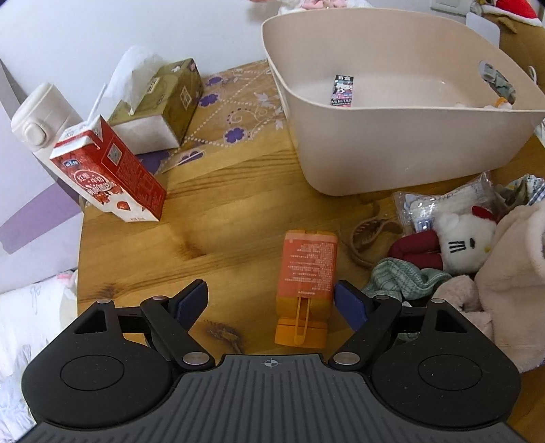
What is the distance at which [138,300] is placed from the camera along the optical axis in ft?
0.746

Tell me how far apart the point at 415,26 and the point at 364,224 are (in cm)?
28.8

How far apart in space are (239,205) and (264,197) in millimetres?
26

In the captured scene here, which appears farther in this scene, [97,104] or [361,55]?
[361,55]

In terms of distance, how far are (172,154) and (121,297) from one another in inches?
7.46

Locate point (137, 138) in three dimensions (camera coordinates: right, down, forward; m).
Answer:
(-0.177, -0.110, 0.289)

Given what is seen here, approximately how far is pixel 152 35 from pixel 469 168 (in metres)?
0.465

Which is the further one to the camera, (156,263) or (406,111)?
(156,263)

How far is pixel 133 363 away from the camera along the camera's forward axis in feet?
0.171

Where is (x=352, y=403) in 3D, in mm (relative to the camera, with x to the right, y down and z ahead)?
(18, 40, 43)

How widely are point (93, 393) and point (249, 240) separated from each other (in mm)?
200

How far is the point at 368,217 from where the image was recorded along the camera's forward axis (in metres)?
0.224

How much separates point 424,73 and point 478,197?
8.84 inches

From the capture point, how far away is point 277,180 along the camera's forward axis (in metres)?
0.260

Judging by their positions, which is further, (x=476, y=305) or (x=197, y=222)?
(x=197, y=222)

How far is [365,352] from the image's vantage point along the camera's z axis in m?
0.062

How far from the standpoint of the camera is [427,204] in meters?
0.201

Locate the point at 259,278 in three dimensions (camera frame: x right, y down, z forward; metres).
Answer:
(-0.011, 0.050, 0.218)

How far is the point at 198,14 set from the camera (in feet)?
0.923

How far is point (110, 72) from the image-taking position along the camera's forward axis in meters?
0.313

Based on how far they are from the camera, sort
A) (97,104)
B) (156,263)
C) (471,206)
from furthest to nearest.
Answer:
(156,263) → (471,206) → (97,104)

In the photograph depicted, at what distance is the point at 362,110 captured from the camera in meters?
0.128

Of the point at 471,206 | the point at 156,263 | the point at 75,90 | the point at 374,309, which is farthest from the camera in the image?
the point at 75,90
